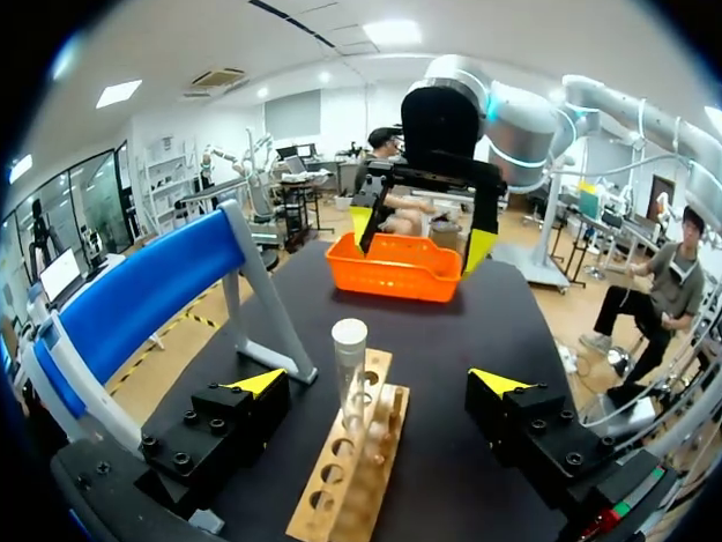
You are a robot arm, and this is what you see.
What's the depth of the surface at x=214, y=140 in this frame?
~397.6 cm

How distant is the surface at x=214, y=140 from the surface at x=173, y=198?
~161.4 cm

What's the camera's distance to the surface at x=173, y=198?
~330.3 cm

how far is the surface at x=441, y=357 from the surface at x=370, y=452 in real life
~20.7 cm

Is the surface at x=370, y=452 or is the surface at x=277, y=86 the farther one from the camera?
The surface at x=277, y=86

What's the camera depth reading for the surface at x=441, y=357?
~38.2 cm

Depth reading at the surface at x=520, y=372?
~32.9 cm

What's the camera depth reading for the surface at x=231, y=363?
~37.4 cm

